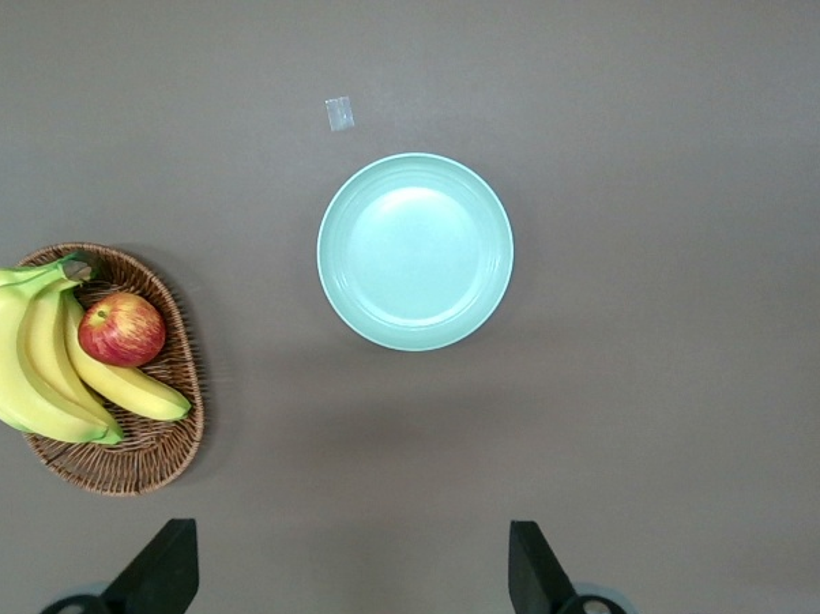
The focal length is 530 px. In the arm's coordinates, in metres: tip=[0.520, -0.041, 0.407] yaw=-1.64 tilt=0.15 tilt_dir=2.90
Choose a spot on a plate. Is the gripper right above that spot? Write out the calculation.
Plate: at (416, 245)
Where the gripper would land: (387, 301)
Offset right in the image ≈ 0.031 m
Offset up in the image ≈ 0.058 m
Image right, in the arm's axes = (cos(yaw), sin(yaw)) = (cos(-1.64), sin(-1.64)) = (-0.069, -0.998)
Image up, in the arm's axes = (-sin(yaw), cos(yaw)) = (0.998, -0.069)
Move = offset right · image right + offset up · image up = 0.031 · (-0.069, -0.998) + 0.058 · (0.998, -0.069) = (0.056, -0.035) m
Target = tip + move = (0.520, -0.041) + (0.056, -0.035) = (0.576, -0.076) m
Distance to move = √(0.056² + (-0.035)²) = 0.066 m
Lined up (within 0.02 m)? 0.066 ≥ 0.02, so no
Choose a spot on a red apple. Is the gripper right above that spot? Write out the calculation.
Red apple: at (121, 330)
Where the gripper would land: (387, 301)
Offset right in the image ≈ -0.254 m
Offset up in the image ≈ -0.011 m
Image right, in the arm's axes = (cos(yaw), sin(yaw)) = (cos(-1.64), sin(-1.64)) = (-0.069, -0.998)
Image up, in the arm's axes = (-sin(yaw), cos(yaw)) = (0.998, -0.069)
Move = offset right · image right + offset up · image up = -0.254 · (-0.069, -0.998) + (-0.011) · (0.998, -0.069) = (0.007, 0.254) m
Target = tip + move = (0.520, -0.041) + (0.007, 0.254) = (0.527, 0.213) m
Distance to move = √(0.007² + 0.254²) = 0.254 m
Lined up (within 0.02 m)? 0.254 ≥ 0.02, so no
